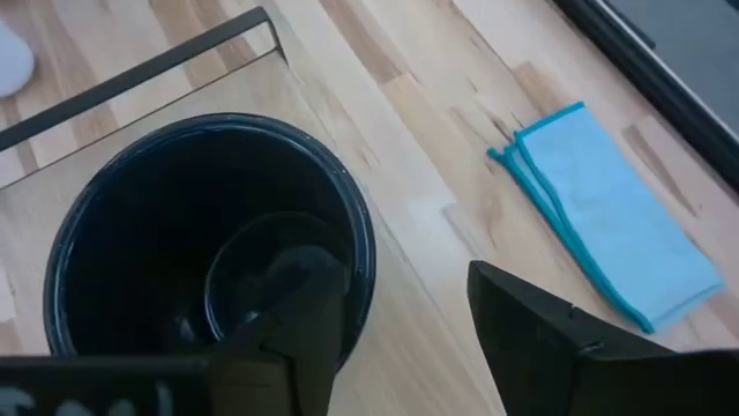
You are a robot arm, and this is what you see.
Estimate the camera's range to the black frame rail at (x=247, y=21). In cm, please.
21.0 cm

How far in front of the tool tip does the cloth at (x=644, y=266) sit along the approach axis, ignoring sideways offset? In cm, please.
18.5 cm

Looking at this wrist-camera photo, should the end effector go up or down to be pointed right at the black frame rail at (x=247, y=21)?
up

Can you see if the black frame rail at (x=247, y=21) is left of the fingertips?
yes

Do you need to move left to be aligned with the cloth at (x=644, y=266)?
no

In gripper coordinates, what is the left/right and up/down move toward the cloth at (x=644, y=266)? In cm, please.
22.3 cm to the right and 10.1 cm down

